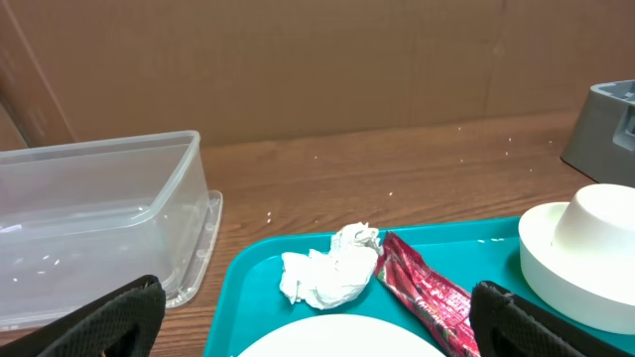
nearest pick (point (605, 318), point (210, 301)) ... Point (605, 318).
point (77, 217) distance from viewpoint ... 44 cm.
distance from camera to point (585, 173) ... 42 cm.
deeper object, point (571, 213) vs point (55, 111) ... Point (55, 111).
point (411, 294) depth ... 26 cm.
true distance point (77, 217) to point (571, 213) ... 56 cm.
